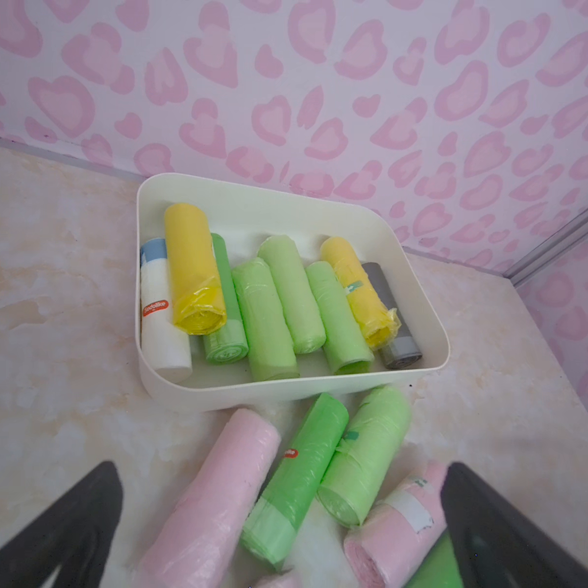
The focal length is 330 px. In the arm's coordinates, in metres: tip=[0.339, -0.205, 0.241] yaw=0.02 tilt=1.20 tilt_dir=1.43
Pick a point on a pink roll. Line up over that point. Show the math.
Pink roll: pixel (207, 503)
Going straight down, the gripper lands at: (178, 541)
Offset right in the image ≈ 0.016 m
Offset up in the image ≈ 0.022 m
Image right, in the arm's axes = (cos(yaw), sin(yaw)) = (cos(0.02), sin(0.02)) = (1.000, 0.020)
Image up, in the arm's axes = (-sin(yaw), cos(yaw)) = (-0.020, 1.000)
Move = offset right * image right + offset up * image up = 0.016 * (1.000, 0.020) + 0.022 * (-0.020, 1.000) = (0.016, 0.022) m
Goal = tip + move = (0.339, -0.205) + (0.016, 0.022) = (0.355, -0.183) m
Length of the move = sqrt(0.016^2 + 0.022^2) = 0.027 m
Already lined up (within 0.02 m)? 0.027 >= 0.02, so no
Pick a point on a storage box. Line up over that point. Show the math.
Storage box: pixel (280, 394)
Going straight down, the gripper lands at: (178, 541)
Offset right in the image ≈ 0.074 m
Offset up in the image ≈ 0.111 m
Image right, in the arm's axes = (cos(yaw), sin(yaw)) = (cos(0.02), sin(0.02)) = (1.000, 0.020)
Image up, in the arm's axes = (-sin(yaw), cos(yaw)) = (-0.020, 1.000)
Move = offset right * image right + offset up * image up = 0.074 * (1.000, 0.020) + 0.111 * (-0.020, 1.000) = (0.072, 0.112) m
Goal = tip + move = (0.339, -0.205) + (0.072, 0.112) = (0.411, -0.093) m
Length of the move = sqrt(0.072^2 + 0.112^2) = 0.133 m
Already lined up (within 0.02 m)? 0.133 >= 0.02, so no
